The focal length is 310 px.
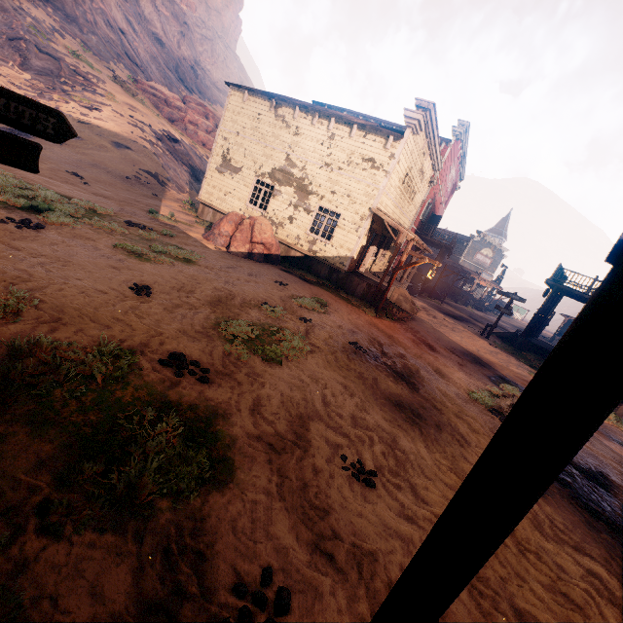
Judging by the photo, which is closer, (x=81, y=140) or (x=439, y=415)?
(x=439, y=415)

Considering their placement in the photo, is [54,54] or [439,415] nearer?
[439,415]

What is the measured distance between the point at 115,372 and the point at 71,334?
1.00 metres

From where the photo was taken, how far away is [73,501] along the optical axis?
100 inches

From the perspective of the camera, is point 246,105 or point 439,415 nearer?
point 439,415

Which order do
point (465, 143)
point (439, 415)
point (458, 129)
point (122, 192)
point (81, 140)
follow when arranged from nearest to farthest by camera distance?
point (439, 415) → point (122, 192) → point (81, 140) → point (458, 129) → point (465, 143)

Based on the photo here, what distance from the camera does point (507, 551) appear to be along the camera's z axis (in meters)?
3.99

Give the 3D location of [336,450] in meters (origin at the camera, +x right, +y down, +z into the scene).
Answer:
(0.36, 1.99, 4.47)

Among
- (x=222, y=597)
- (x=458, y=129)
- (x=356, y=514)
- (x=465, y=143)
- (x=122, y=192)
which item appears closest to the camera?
(x=222, y=597)

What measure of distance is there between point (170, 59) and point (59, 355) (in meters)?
68.9

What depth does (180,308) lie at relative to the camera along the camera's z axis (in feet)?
22.2

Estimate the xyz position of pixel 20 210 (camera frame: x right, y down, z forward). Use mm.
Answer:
(-7572, -2625, 8117)

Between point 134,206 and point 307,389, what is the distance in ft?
43.1

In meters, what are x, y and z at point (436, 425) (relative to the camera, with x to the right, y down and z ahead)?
(2.56, 2.34, 6.37)

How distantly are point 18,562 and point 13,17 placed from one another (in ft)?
135

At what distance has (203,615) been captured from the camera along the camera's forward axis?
223cm

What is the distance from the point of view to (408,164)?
15.4 meters

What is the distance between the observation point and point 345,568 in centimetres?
297

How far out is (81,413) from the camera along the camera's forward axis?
327 cm

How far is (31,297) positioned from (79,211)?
678 centimetres

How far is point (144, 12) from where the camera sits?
164 ft

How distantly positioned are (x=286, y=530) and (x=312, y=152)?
612 inches

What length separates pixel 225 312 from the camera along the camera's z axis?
7.45 m
